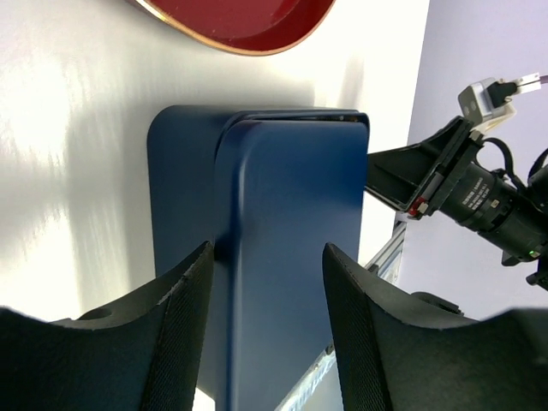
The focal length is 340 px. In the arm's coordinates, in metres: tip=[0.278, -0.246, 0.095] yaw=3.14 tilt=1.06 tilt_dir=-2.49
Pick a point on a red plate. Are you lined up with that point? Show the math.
Red plate: at (252, 27)
Spot straight below the gripper: (209, 230)
Error right in the picture ~ 0.084 m
Error up in the picture ~ 0.106 m
Picture right, in the arm's axes = (cos(yaw), sin(yaw)) = (cos(3.14), sin(3.14)) = (-1.000, 0.002)
Picture up, in the arm's axes = (-sin(yaw), cos(yaw)) = (-0.002, -1.000)
Move = error right * picture right + error up * picture up = 0.084 * (-1.000, 0.002) + 0.106 * (-0.002, -1.000) = (-0.084, -0.106) m
Target = tip + move = (0.278, -0.246) + (-0.084, -0.106) = (0.194, -0.352) m
Distance to move = sqrt((-0.084)**2 + (-0.106)**2) = 0.135 m
Lined up (within 0.02 m)? 0.135 >= 0.02, so no
